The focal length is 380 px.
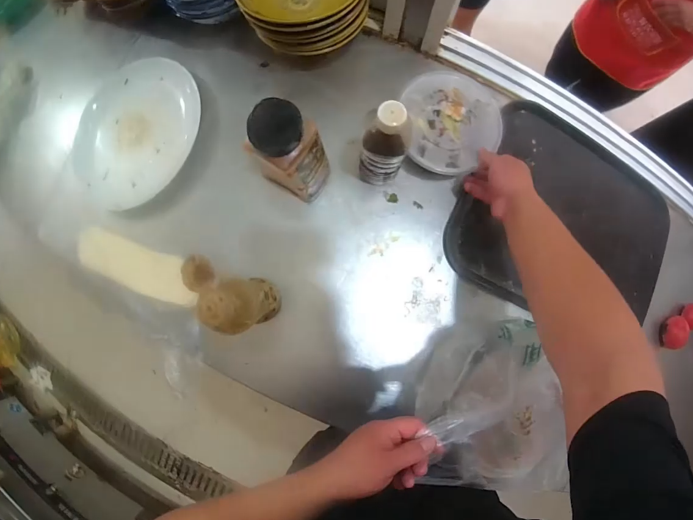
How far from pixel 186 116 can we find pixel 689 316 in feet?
3.50

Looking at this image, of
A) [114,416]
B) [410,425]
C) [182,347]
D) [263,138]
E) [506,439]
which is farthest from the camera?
[114,416]

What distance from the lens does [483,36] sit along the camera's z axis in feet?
4.05

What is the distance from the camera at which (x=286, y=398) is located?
0.58 metres

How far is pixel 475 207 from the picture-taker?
591 millimetres

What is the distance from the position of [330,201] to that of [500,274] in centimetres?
30.1

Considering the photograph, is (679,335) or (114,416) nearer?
(679,335)

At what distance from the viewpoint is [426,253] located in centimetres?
59.0

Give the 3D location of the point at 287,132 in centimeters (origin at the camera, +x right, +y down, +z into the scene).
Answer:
(-6.8, -14.0, 39.8)

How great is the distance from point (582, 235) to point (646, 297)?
0.20 metres

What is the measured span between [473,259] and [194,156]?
1.608 feet

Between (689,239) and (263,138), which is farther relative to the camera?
(689,239)

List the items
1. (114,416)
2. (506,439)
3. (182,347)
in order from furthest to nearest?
(114,416) > (182,347) > (506,439)

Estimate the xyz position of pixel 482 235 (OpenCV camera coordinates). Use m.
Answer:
(0.223, -0.039, 0.588)

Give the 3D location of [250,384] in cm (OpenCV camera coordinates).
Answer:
(-15.8, 20.4, 57.8)

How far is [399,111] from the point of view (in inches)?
14.51

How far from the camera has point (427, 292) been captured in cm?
58.6

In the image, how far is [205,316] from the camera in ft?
1.18

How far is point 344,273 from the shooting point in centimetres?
58.6

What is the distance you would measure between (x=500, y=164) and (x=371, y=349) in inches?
13.24

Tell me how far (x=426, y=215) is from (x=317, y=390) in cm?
33.4

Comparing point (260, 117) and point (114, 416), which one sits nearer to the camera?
point (260, 117)

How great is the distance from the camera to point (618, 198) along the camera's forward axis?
1.844 feet
